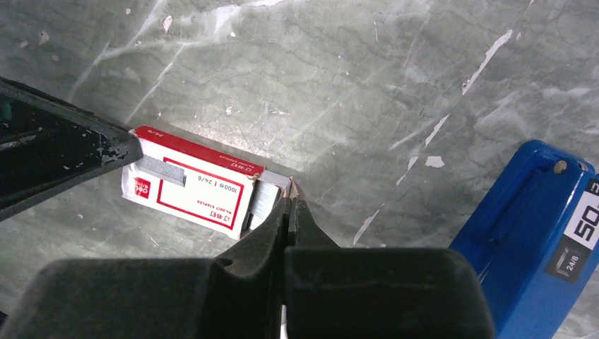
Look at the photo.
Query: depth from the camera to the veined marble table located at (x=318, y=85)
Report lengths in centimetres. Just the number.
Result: 15
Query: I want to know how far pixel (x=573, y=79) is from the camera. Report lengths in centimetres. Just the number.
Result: 13
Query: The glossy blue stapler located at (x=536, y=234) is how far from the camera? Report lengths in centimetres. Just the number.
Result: 12
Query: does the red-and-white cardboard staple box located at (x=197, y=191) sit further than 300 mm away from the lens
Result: No
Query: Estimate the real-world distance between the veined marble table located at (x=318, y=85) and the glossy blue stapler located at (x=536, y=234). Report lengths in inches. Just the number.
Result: 4
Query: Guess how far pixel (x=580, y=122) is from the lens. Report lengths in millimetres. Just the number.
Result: 137
